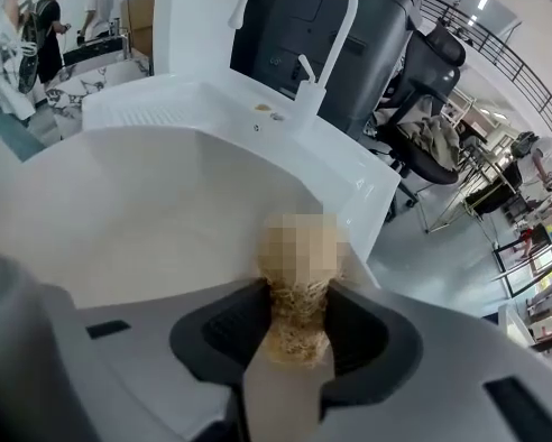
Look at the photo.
- Find a sink basin and give the pixel. If something is missing from the image, reply "absent".
- 226,117
- Find a scrubber. Give the pixel, then the depth in metres. If something is missing from the image, reply "absent".
- 297,301, 0.090 meters
- which is deeper the spot at pixel 343,338 or the spot at pixel 340,80
- The spot at pixel 340,80
